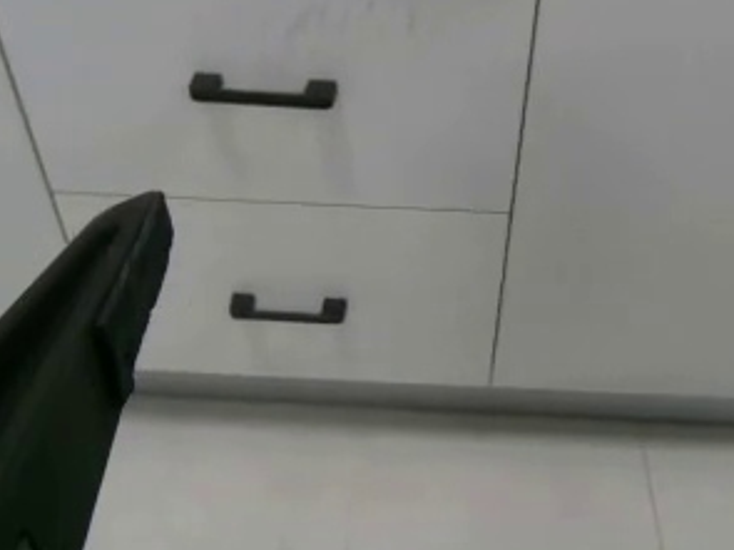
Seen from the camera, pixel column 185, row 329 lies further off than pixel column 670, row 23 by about 0.24 meters.
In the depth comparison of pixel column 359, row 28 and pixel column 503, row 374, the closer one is pixel column 359, row 28.
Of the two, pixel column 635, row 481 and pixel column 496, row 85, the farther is pixel column 635, row 481.
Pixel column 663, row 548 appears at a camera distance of 0.77 meters.
